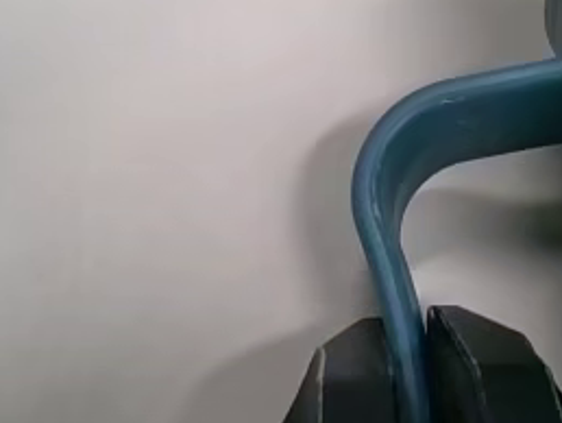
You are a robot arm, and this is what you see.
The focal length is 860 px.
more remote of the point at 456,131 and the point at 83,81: The point at 83,81.
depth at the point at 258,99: 0.125 meters.
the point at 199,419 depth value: 0.108 meters.
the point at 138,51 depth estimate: 0.128 meters.
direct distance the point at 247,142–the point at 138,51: 0.021 meters.
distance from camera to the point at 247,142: 0.122 meters.
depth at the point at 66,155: 0.122 meters.
